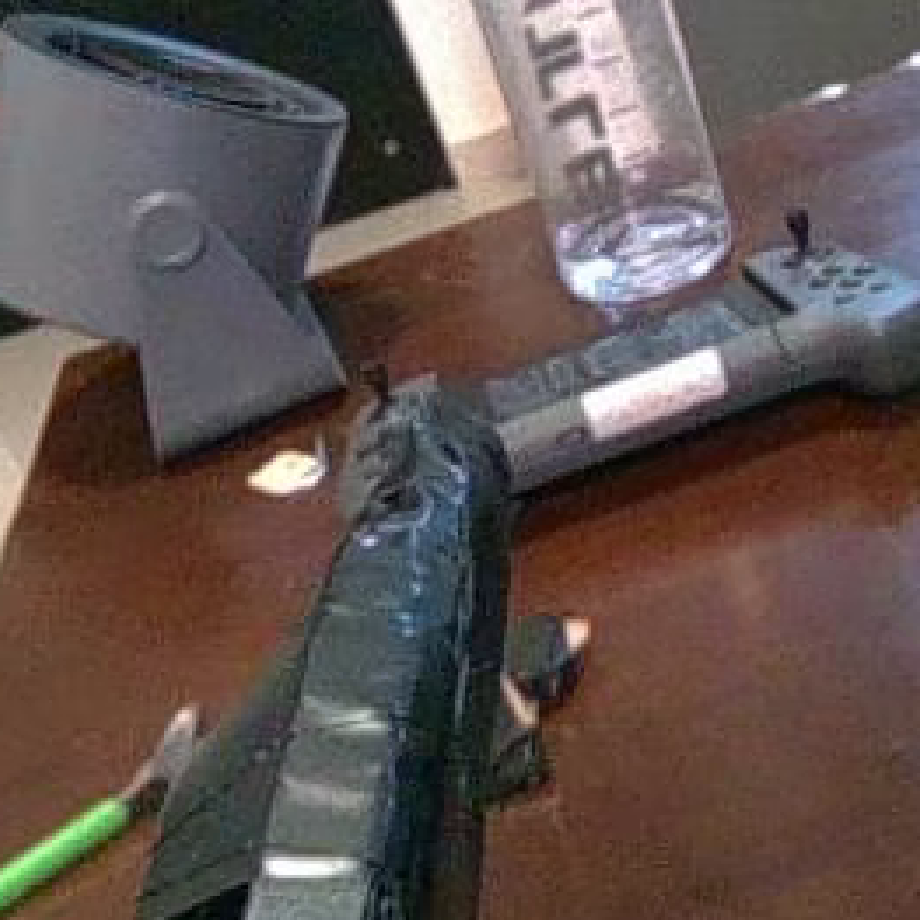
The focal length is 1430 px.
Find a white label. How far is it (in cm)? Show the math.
Location: (690, 379)
Edge pixels: (588, 418), (723, 370)
Size in pixels = sqrt((723 - 588)**2 + (418 - 370)**2) = 143 px
Actual size ~ 4.5 cm
Depth = focal length * actual size / size in pixels = 1430 * 4.5 / 143 = 45.0 cm
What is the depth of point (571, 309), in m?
0.592
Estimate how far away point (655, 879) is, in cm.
32.3
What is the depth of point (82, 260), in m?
0.529
